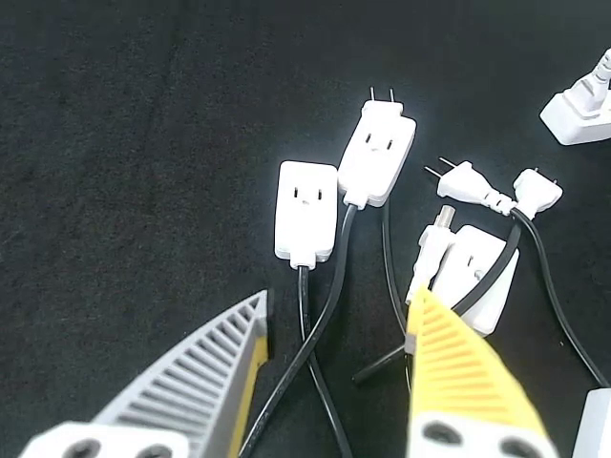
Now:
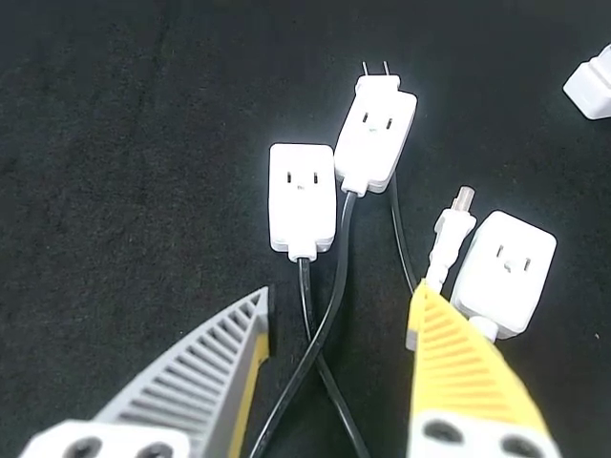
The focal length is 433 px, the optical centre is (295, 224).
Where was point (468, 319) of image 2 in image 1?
hidden
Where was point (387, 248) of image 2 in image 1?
[374, 259]
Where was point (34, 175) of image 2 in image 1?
[52, 184]
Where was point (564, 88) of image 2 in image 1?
[541, 116]
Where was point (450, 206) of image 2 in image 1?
[433, 223]
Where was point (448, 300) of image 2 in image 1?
hidden
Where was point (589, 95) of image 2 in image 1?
[563, 123]
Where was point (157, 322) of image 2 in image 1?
[163, 322]
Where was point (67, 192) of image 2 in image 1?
[82, 200]
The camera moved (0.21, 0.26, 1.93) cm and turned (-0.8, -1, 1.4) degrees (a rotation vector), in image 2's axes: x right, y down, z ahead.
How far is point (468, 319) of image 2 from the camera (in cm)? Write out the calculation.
In image 1: hidden, so can't triangulate
Depth by eye ≈ 18.2 cm
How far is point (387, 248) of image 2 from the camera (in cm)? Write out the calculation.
In image 1: (374, 259)
Lens distortion: small
With the camera's turn undone = (374, 259) rotated by (0.8, 1, -1.4) degrees = (383, 251)
Shift in x = 383 - 387 = -4 px, too small to triangulate
Depth by eye ≈ 20.3 cm
